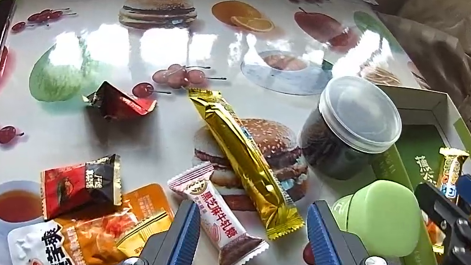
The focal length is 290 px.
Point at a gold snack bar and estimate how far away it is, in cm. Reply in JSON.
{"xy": [275, 208], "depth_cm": 18.7}
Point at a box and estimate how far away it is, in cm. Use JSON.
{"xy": [433, 125], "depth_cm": 31.4}
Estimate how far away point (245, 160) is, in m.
0.20
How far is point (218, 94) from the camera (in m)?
0.25
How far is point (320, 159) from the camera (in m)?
0.23
